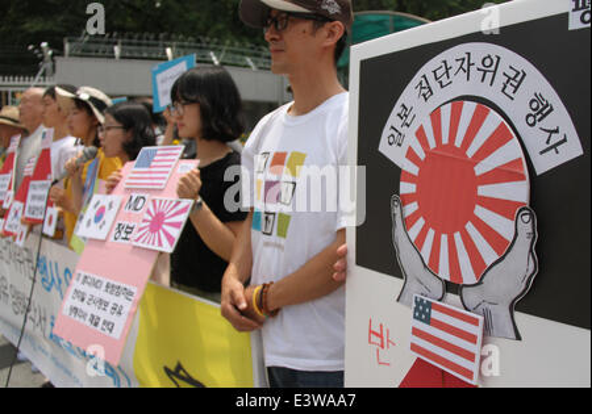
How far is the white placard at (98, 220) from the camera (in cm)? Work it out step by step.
Edges: (106, 194), (87, 239)
Actual size: about 19.3 cm
Size in the image = sqrt((106 - 87)^2 + (239 - 194)^2) = 49 px
Focal length: about 490 px
Depth = focal length * actual size / size in the image = 490 * 19.3 / 49 = 193.0 cm
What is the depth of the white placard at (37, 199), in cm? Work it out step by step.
Edges: (40, 180), (32, 221)
Actual size: about 23.7 cm
Size in the image = sqrt((40 - 32)^2 + (221 - 180)^2) = 42 px
Depth = focal length * actual size / size in the image = 490 * 23.7 / 42 = 276.5 cm
